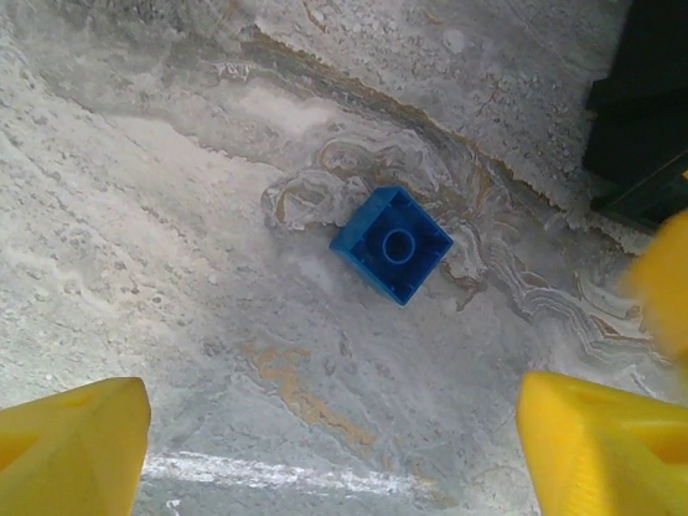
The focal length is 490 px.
Give the straight-line distance between the studded square at column 392, row 246 and the tool tip. (Unit: cm) No need to be exact.
10

